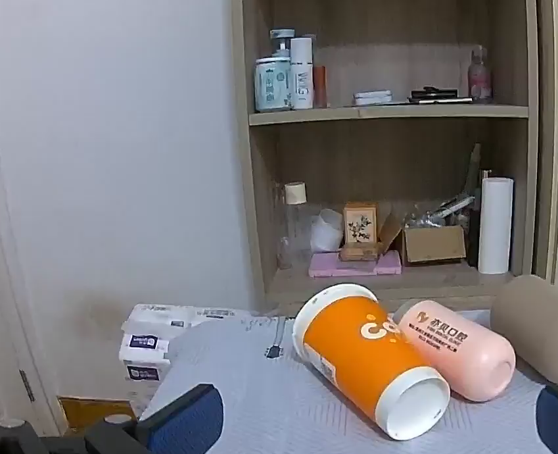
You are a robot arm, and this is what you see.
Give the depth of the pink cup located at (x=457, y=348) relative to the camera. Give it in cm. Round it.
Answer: 37 cm
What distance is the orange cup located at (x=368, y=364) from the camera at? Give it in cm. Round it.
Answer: 35 cm
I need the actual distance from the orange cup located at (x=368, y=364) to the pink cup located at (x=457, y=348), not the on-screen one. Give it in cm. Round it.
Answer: 8 cm
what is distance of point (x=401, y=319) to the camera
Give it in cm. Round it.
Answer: 43 cm
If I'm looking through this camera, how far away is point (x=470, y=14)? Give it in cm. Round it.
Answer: 93 cm
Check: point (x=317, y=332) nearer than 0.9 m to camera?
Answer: Yep
